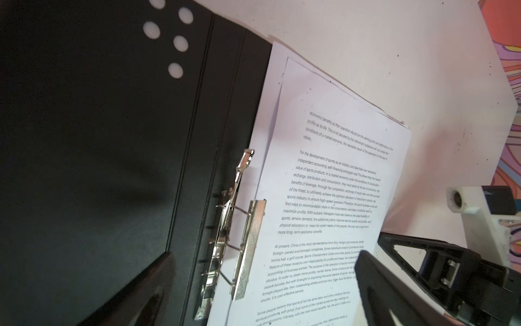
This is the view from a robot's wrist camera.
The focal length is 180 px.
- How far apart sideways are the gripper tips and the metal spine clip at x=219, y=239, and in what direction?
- 2.9 centimeters left
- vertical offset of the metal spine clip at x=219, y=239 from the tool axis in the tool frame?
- 2.1 centimeters down
